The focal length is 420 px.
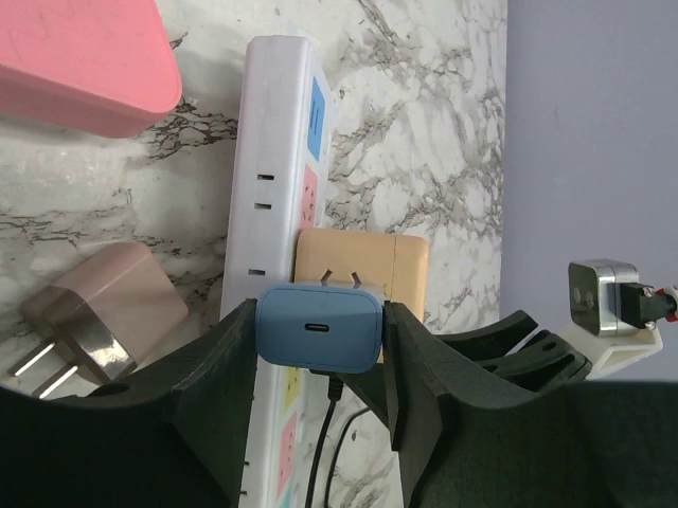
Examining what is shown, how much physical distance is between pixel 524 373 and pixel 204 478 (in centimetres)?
17.3

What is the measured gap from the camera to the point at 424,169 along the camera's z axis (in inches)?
17.01

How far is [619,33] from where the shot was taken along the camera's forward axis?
0.59 m

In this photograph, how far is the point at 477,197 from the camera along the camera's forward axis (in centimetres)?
58.0

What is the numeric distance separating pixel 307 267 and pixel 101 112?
0.09m

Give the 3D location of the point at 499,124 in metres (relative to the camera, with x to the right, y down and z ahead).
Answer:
(0.246, -0.211, 0.646)

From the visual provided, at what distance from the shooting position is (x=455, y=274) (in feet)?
1.72

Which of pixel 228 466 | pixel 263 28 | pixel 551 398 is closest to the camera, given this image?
pixel 551 398

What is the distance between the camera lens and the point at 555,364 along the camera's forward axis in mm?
206

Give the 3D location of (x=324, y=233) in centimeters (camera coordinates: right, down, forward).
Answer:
(-0.8, -1.1, 17.7)

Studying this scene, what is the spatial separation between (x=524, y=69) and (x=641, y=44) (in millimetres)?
153

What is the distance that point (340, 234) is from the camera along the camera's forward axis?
17.7 centimetres

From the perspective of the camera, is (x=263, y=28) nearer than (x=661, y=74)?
Yes

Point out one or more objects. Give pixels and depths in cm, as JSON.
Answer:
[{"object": "orange cube", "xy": [362, 265], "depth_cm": 17.7}, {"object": "blue charger", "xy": [320, 328], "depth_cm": 13.7}]

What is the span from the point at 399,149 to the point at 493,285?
0.38 meters

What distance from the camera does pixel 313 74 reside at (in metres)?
0.18

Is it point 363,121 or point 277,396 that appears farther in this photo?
point 363,121

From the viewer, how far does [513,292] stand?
2.376 feet
